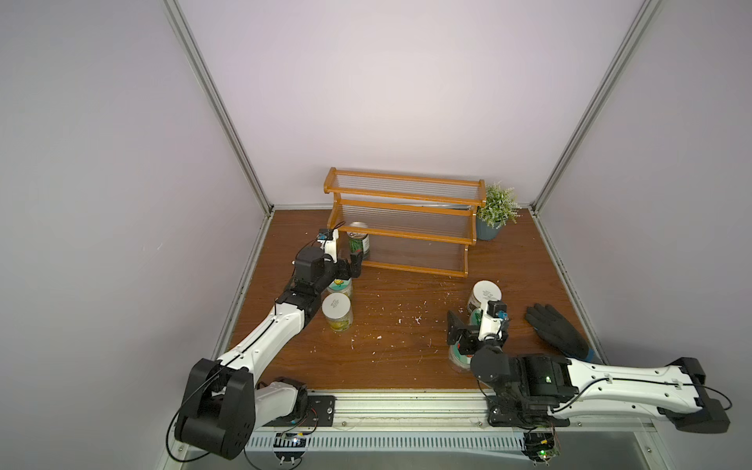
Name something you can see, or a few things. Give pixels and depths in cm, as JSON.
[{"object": "small potted green plant", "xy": [501, 208], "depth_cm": 98.1}]
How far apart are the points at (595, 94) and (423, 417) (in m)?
1.077
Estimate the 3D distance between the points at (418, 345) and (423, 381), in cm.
9.9
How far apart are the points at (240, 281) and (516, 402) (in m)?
0.985
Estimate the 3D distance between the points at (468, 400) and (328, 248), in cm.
56.8
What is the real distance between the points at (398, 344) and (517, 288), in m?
0.461
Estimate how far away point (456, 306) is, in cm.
94.6
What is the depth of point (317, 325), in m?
0.904
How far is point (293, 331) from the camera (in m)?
0.576
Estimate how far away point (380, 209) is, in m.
0.998
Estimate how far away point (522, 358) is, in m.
0.547
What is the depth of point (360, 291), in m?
0.971
